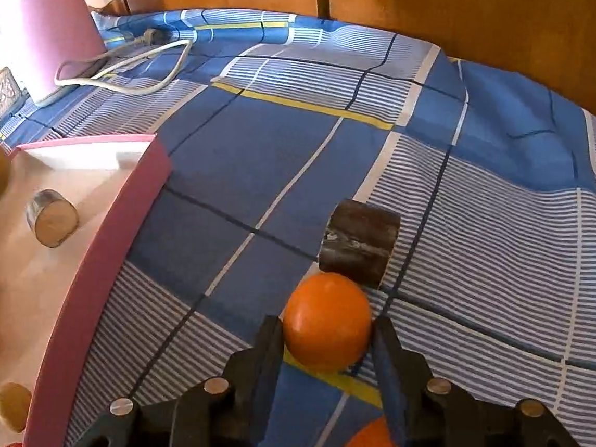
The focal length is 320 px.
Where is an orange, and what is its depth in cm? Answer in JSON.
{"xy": [326, 319], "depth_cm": 10.9}
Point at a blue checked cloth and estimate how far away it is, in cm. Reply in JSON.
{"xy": [554, 267], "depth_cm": 14.1}
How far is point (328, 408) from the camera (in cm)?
11.4
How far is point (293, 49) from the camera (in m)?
0.266
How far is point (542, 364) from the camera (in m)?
0.116
